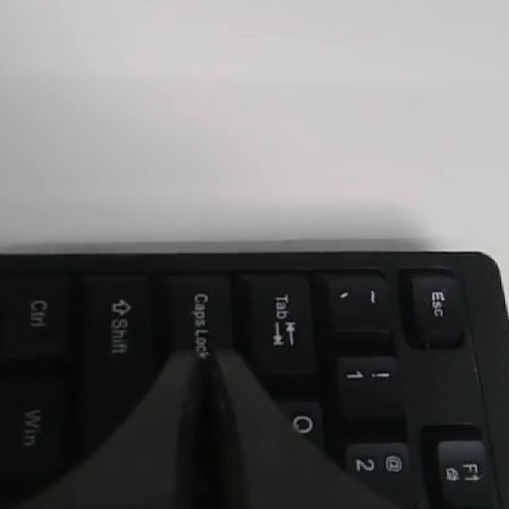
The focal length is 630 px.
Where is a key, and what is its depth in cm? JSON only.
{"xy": [278, 322], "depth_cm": 14.7}
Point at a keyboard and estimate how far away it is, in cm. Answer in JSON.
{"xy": [383, 354], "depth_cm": 14.8}
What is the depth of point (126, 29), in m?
0.195
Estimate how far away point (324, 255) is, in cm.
15.8
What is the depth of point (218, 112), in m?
0.189
